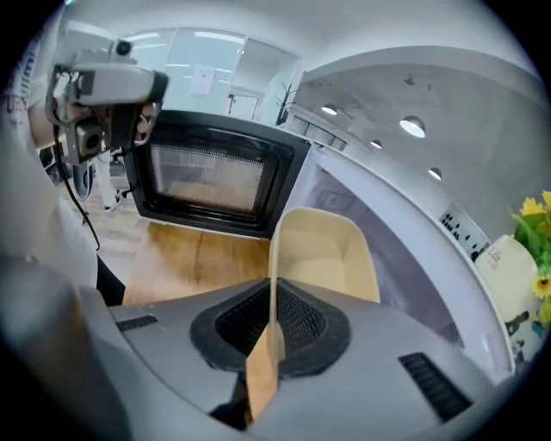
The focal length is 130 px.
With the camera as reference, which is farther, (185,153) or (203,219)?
(203,219)

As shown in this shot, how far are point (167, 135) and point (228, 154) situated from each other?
4.19 inches

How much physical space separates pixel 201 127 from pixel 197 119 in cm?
1.3

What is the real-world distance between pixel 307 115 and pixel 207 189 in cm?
467.7

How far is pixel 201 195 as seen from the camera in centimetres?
22.7

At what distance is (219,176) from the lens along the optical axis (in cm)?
20.7

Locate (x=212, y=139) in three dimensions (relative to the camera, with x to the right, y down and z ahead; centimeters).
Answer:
(-9.6, -11.7, 16.4)

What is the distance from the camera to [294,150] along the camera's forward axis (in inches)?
7.24

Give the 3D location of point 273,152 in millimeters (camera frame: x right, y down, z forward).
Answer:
(-5, -100, 186)

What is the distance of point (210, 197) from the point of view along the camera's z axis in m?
0.23

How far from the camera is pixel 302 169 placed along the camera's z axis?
203 millimetres

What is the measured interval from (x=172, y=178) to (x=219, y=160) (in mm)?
101

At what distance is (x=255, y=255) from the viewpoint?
27.1 cm

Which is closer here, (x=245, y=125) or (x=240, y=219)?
(x=245, y=125)

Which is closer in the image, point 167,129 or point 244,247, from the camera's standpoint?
point 167,129

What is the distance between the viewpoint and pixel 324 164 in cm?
17.5

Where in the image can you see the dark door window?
[207,177]

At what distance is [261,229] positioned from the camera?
0.28m
